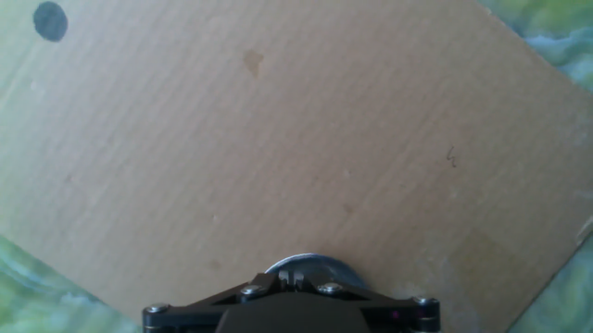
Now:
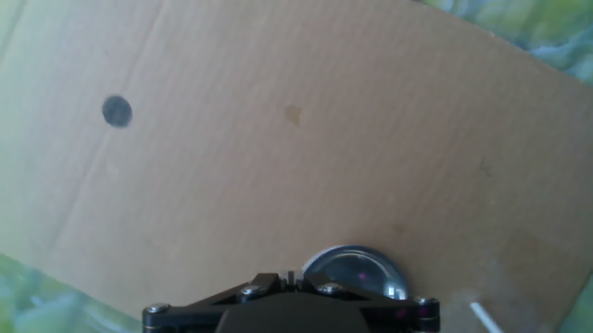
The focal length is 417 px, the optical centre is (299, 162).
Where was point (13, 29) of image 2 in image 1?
out of view
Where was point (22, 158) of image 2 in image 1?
out of view
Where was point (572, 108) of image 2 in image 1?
[558, 108]
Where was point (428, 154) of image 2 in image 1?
[396, 134]
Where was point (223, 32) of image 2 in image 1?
out of view
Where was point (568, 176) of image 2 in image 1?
[541, 180]
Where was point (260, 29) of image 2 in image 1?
out of view
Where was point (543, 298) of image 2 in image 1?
[491, 301]
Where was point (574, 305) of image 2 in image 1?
[522, 313]
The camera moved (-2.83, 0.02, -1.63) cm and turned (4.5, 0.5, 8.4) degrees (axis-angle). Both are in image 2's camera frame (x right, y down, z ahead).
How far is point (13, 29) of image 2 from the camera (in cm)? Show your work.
Same point in image 1: out of view, so can't triangulate
Estimated depth ≈ 25.9 cm
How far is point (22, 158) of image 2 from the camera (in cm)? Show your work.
Same point in image 1: out of view, so can't triangulate
Estimated depth ≈ 26.5 cm
